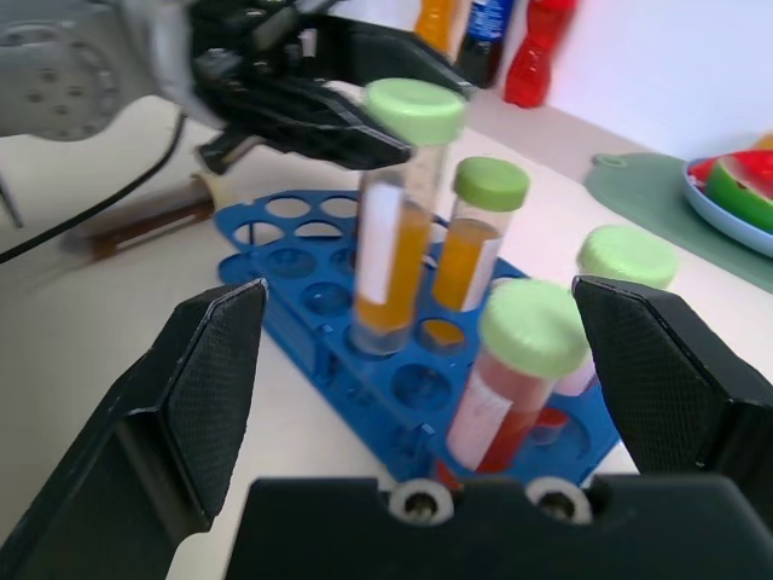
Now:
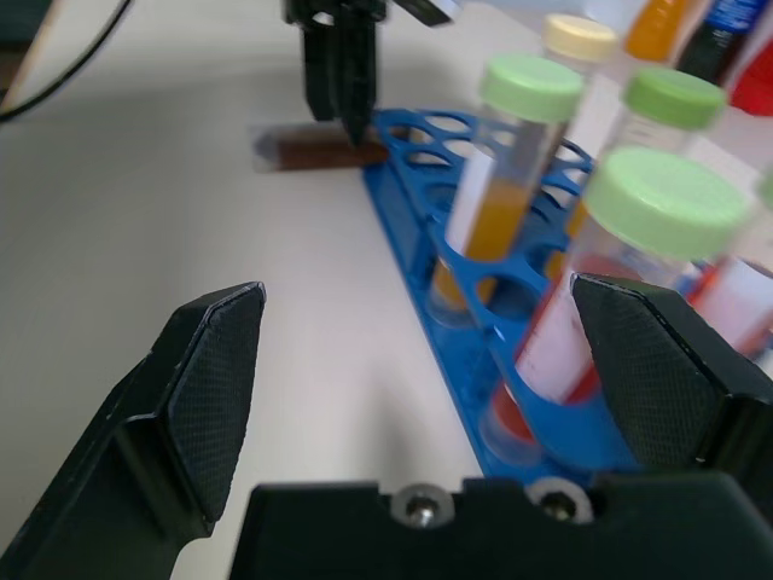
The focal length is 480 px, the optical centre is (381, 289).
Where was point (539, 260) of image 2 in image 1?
[420, 331]
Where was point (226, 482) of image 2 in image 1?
on the gripper
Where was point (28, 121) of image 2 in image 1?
out of view
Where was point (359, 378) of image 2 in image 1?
hidden
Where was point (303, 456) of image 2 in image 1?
out of view
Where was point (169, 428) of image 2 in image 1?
on the gripper
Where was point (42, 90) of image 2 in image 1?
out of view
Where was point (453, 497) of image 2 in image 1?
on the gripper
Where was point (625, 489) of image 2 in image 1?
on the gripper
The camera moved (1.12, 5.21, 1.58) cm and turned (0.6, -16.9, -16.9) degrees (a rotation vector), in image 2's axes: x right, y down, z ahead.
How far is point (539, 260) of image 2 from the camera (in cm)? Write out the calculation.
In image 1: (420, 331)
Lens distortion: small
Corrected for the turn = (420, 331) rotated by (-0.6, 16.9, 16.9) degrees = (552, 371)
Disparity in y = 371 - 260 = 111 px
Pixels from centre = 371 - 289 = 82 px
Depth = (focal length × move down - pixels from centre × move ahead) / disparity = (480 × 5.21 - 82 × 1.58) / 111 = (2500.8 - 129.56) / 111 = 2371.24 / 111 = 21.4 cm
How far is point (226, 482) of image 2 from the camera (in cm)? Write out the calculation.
In image 1: it moves with the camera, so can't triangulate
Depth ≈ 7.6 cm
